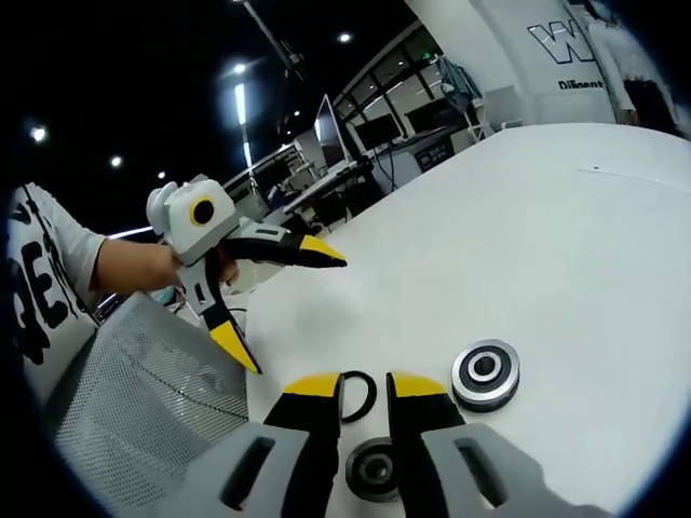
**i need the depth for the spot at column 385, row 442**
9.6 centimeters

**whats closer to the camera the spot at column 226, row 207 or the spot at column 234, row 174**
The spot at column 226, row 207

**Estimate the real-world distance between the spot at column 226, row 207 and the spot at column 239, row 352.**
13.8 centimeters

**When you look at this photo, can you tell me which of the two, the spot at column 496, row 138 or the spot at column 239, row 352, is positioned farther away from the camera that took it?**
The spot at column 496, row 138

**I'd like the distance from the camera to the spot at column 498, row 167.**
38.9 centimeters

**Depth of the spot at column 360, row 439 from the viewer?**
11.9 centimeters

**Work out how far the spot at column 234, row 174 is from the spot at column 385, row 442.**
553.8 centimeters

